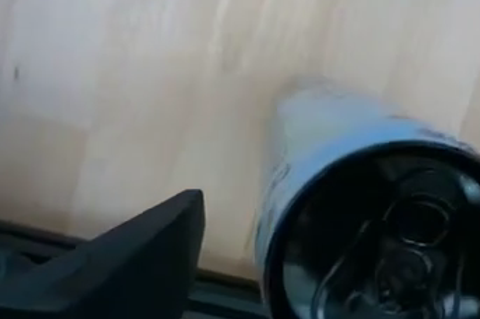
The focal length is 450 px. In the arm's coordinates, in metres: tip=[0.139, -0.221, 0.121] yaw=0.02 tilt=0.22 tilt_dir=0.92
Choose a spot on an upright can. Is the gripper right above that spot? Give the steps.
Upright can: at (391, 230)
Going straight down, the gripper lands at: (345, 208)
Offset right in the picture ≈ 0.005 m
Offset up in the picture ≈ 0.003 m
Picture right, in the arm's axes = (cos(yaw), sin(yaw)) = (cos(0.02), sin(0.02)) = (1.000, 0.020)
Picture up, in the arm's axes = (-sin(yaw), cos(yaw)) = (-0.020, 1.000)
Move = offset right × picture right + offset up × picture up = 0.005 × (1.000, 0.020) + 0.003 × (-0.020, 1.000) = (0.005, 0.003) m
Goal = tip + move = (0.139, -0.221) + (0.005, 0.003) = (0.144, -0.218) m
Distance to move = √(0.005² + 0.003²) = 0.006 m
Lined up (within 0.02 m)? 0.006 < 0.02, so yes
